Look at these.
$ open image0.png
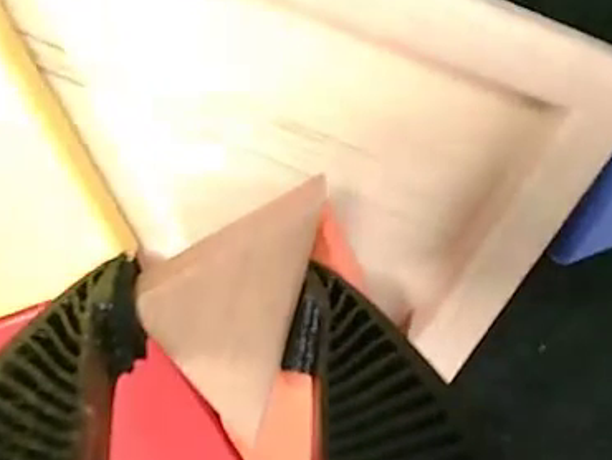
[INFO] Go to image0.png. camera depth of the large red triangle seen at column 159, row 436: 14.9 centimetres
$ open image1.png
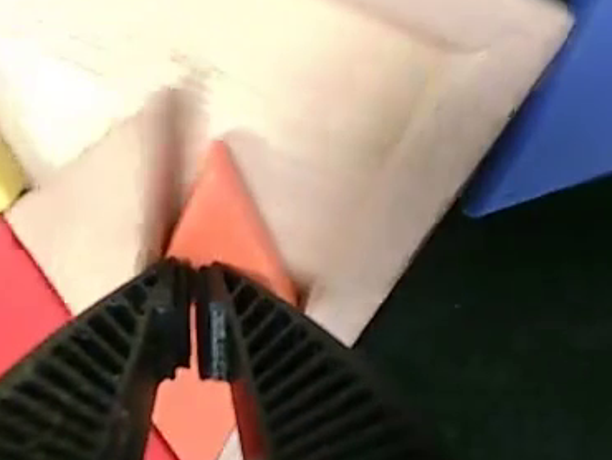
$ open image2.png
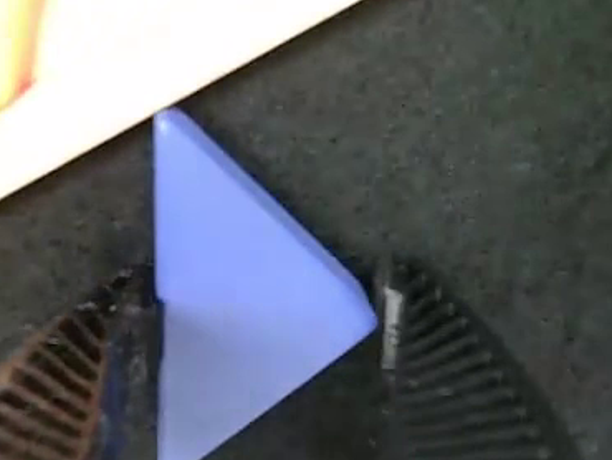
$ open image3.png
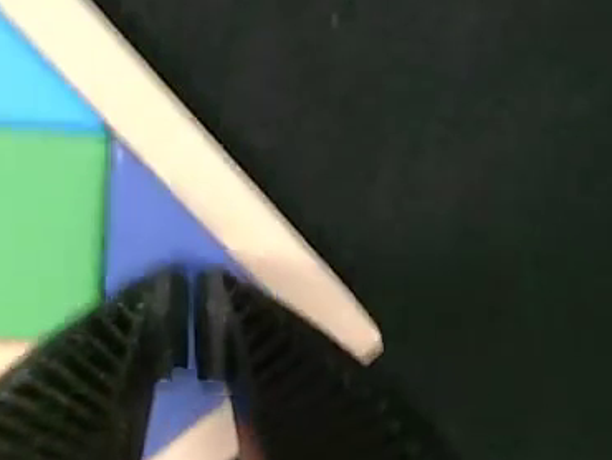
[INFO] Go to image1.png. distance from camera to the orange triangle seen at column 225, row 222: 12.3 centimetres
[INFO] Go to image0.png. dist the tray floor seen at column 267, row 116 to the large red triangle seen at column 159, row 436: 7.0 centimetres
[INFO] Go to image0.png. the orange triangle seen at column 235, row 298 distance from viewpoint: 11.7 centimetres
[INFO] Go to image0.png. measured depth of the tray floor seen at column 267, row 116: 11.8 centimetres
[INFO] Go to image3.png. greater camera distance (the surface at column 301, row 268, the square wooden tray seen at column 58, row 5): The surface at column 301, row 268
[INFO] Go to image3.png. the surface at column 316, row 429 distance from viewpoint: 9.6 centimetres
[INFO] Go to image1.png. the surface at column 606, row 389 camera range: 15.5 centimetres
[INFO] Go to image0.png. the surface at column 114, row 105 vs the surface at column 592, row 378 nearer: The surface at column 114, row 105
